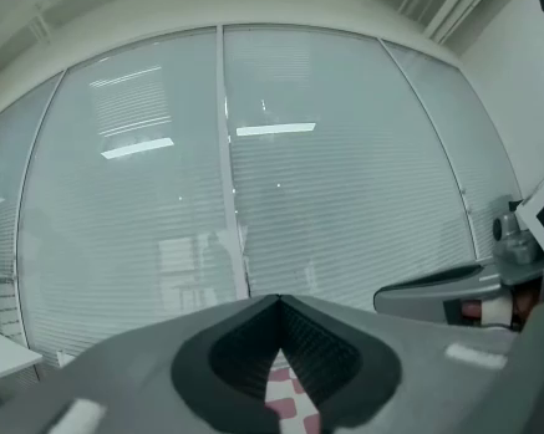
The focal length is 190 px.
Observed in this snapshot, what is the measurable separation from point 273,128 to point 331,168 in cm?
25.7

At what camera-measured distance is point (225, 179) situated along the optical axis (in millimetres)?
579

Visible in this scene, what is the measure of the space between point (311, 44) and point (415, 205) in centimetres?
97.0

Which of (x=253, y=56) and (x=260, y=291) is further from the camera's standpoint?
(x=253, y=56)

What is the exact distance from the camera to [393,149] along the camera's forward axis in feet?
2.222

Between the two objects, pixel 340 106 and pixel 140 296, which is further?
pixel 340 106

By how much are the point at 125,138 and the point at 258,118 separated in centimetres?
51.7

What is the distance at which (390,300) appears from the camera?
0.137 meters

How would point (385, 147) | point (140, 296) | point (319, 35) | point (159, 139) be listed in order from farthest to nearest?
point (319, 35) → point (385, 147) → point (159, 139) → point (140, 296)

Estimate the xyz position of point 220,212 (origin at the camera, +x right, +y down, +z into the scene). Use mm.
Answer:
(-156, -14, 562)

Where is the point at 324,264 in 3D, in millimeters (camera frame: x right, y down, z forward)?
(162, 149, 569)

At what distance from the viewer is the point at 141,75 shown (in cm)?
62.5

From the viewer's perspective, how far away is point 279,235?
57.3 centimetres

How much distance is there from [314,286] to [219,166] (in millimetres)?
485

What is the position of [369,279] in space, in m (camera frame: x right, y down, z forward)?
(0.320, 0.211, 0.572)

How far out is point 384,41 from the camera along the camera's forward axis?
0.851m

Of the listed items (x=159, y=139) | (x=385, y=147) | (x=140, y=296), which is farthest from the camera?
(x=385, y=147)

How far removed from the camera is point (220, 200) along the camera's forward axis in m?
0.568

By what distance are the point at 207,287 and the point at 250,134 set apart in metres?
0.522

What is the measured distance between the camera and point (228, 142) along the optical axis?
605 mm

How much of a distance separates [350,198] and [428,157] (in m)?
0.512

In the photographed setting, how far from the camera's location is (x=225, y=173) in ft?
1.911

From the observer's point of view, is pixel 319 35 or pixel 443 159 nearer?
pixel 443 159
